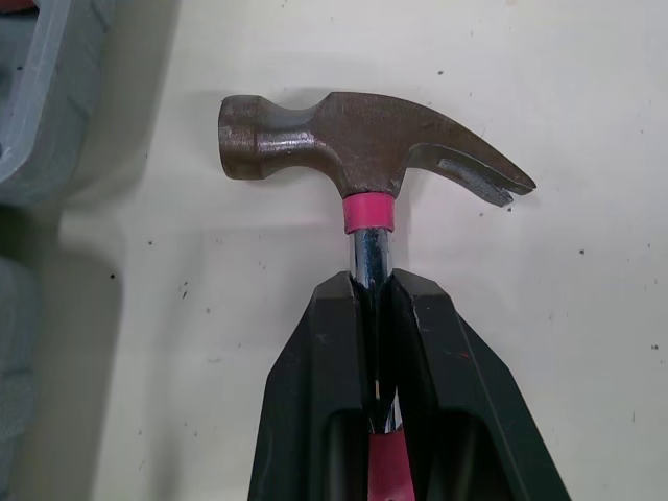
Quick one: depth of the spot at pixel (464, 109)? Report lengths in mm.
Answer:
about 117 millimeters
Could you work out the distance between the spot at pixel (317, 38) and the spot at pixel (252, 334)? Report lengths in mm.
Answer:
about 87 millimeters
depth from camera for the spot at pixel (229, 293)
Report lengths in mm.
Answer:
about 104 millimeters
depth from camera for the spot at pixel (141, 377)
Report lengths in mm.
Answer:
about 98 millimeters
What's the camera depth reading for the spot at pixel (317, 38)? Report lengths in mm.
Answer:
about 118 millimeters
Estimate the distance from the camera to the spot at pixel (468, 170). Report lengths in mm.
Answer:
about 109 millimeters
Say the depth of the spot at pixel (252, 334). Report lengths in mm.
Answer:
about 102 millimeters
How much distance separates the camera from the spot at pixel (646, 444)? Report lengths in mm.
Answer:
about 101 millimeters
